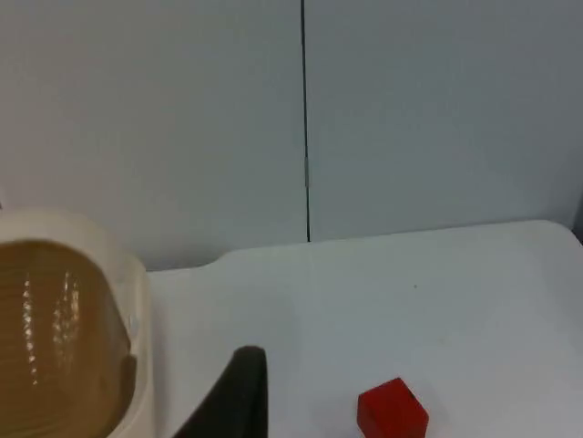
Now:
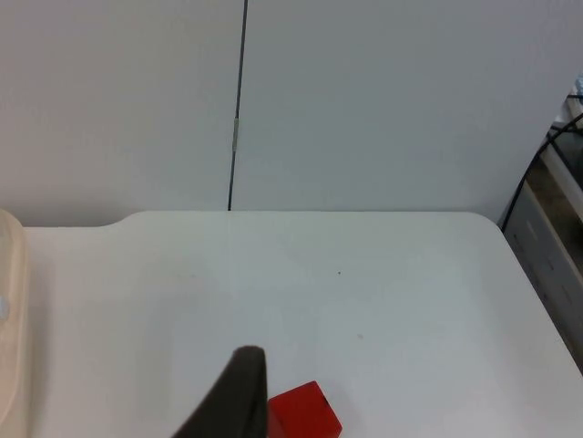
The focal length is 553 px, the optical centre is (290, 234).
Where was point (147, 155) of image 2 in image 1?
[234, 200]
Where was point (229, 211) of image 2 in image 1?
[309, 242]
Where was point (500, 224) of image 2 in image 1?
[573, 228]
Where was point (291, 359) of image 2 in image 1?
[377, 365]
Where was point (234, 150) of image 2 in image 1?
[307, 186]
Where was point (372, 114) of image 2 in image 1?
[427, 139]
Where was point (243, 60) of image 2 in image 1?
[307, 108]
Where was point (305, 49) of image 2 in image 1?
[359, 91]
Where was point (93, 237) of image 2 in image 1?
[195, 276]
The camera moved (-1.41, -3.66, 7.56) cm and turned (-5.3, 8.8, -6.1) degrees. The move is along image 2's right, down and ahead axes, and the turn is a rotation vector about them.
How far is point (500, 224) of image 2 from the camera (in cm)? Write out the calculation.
Match in image 1: (573, 228)
Lens distortion: small
With the camera's turn undone = (573, 228) rotated by (5.3, -8.8, 6.1) degrees = (475, 203)
Parallax in x = 475 - 500 = -25 px
Pixels from centre = 475 - 290 = 185 px
Depth = (focal length · move right - pixels from centre · move ahead) / parallax = (553 · (-1.41) - 185 · 7.56) / (-25) = (-779.73 - 1398.6) / (-25) = -2178.33 / (-25) = 87.1 cm
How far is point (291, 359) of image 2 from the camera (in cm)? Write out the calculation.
Match in image 1: (377, 365)
Lens distortion: small
With the camera's turn undone = (377, 365) rotated by (5.3, -8.8, 6.1) degrees = (279, 315)
Parallax in y = 315 - 359 = -44 px
Pixels from centre = 315 - 234 = 81 px
Depth = (focal length · move down - pixels from centre · move ahead) / parallax = (553 · (-3.66) - 81 · 7.56) / (-44) = (-2023.98 - 612.36) / (-44) = -2636.34 / (-44) = 59.9 cm
